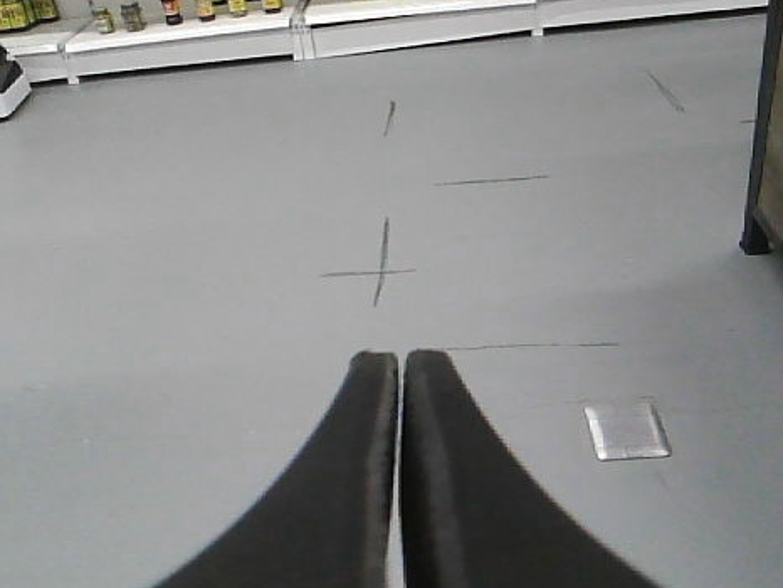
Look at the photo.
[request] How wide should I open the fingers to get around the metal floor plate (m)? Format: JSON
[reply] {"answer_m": 0.12}
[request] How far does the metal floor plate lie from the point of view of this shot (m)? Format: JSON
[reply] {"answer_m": 1.39}
